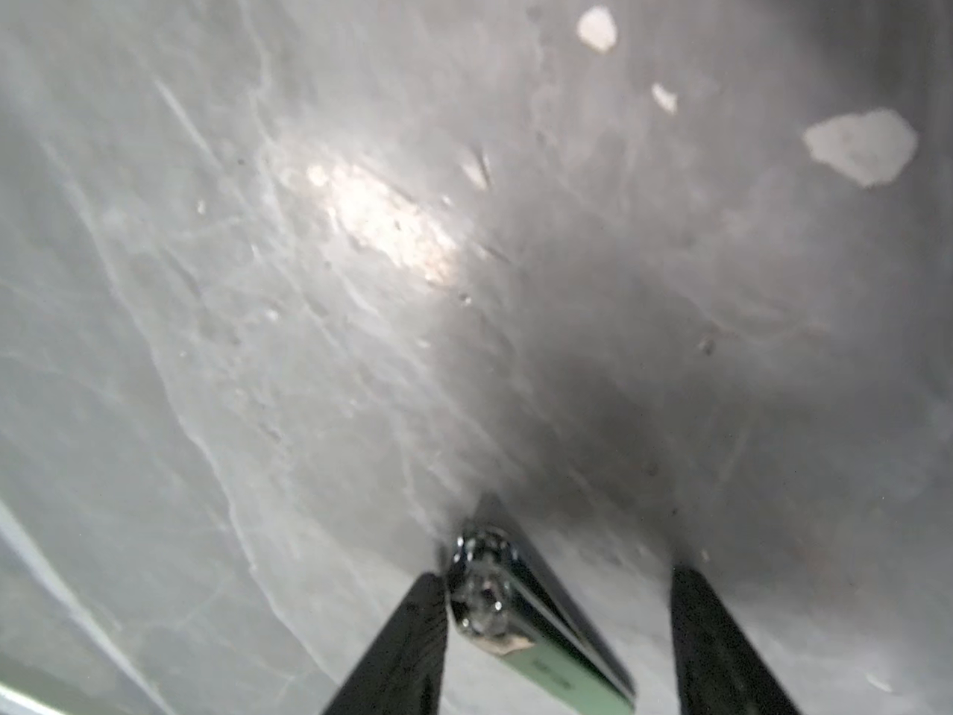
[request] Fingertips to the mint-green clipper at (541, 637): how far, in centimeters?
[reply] 0.5 centimeters
